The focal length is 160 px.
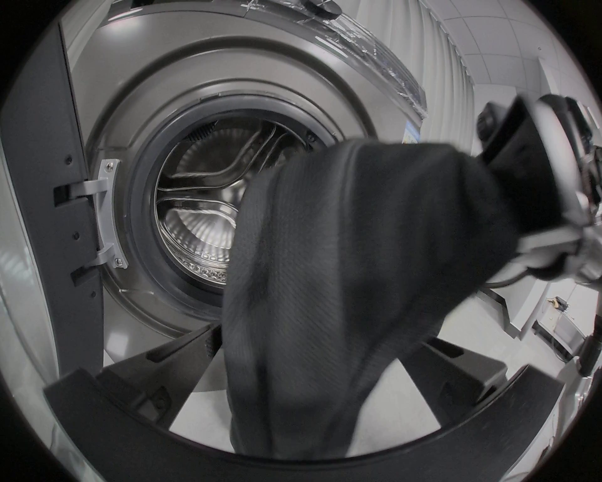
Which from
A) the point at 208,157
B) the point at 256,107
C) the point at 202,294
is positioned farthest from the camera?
the point at 208,157

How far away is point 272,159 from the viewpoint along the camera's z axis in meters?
0.446

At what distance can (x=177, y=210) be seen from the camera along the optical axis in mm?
390

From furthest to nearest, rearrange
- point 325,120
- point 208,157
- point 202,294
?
point 208,157
point 202,294
point 325,120

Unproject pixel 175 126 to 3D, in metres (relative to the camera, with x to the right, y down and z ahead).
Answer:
(-0.125, -0.114, 0.116)

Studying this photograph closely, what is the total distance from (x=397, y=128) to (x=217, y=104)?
28.2 centimetres

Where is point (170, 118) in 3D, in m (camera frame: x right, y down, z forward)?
(-0.130, -0.123, 0.111)

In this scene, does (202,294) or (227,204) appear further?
(227,204)

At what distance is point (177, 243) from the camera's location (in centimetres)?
40.8

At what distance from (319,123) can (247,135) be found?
1.053 feet

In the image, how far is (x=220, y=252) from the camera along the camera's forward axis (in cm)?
47.8

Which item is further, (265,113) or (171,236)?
(171,236)

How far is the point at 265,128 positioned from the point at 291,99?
0.308m

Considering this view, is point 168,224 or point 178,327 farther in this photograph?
point 168,224

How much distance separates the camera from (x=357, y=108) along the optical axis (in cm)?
18.8

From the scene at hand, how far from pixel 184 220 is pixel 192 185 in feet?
0.350

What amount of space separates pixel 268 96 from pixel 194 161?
337mm

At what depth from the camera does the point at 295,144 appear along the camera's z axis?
0.466 m

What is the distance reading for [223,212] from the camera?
1.451ft

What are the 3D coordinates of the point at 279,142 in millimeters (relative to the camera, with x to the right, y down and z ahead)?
(-64, -291, 440)

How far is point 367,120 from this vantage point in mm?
202

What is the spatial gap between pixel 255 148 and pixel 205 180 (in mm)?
162

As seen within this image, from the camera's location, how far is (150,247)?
0.159 meters
